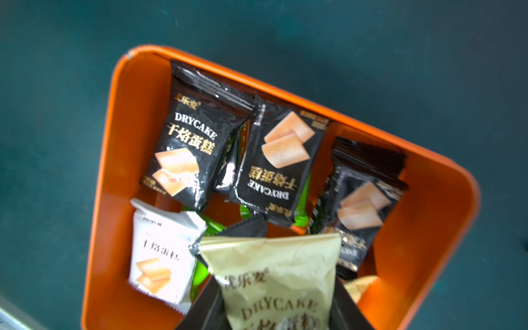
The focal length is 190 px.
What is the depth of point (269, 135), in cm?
11.4
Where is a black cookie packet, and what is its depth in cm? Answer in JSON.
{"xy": [363, 190], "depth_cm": 11.9}
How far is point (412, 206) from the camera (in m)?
0.13
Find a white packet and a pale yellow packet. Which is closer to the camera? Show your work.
White packet: at (165, 231), depth ~ 12.7 cm
Pale yellow packet: at (274, 275), depth ~ 6.3 cm
Depths: 6.3 < 12.7
Answer: pale yellow packet
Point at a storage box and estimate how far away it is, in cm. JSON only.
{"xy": [428, 223], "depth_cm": 11.5}
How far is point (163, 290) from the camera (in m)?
0.14
